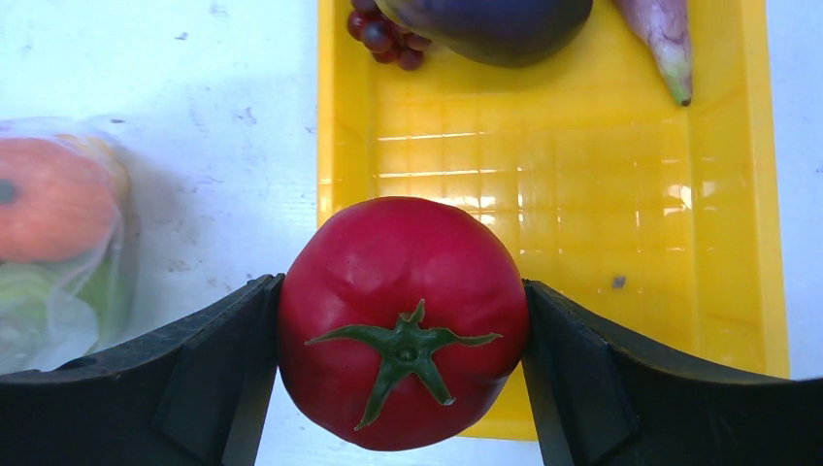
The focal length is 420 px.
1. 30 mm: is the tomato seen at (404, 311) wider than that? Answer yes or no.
yes
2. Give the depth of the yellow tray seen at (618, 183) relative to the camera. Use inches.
Depth: 11.0 in.
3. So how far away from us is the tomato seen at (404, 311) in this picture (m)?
Looks like 0.106 m.
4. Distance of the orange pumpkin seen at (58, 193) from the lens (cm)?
The camera is 25.2 cm from the orange pumpkin seen at (58, 193).
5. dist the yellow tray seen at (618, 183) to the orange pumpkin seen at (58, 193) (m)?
Straight line: 0.353 m.
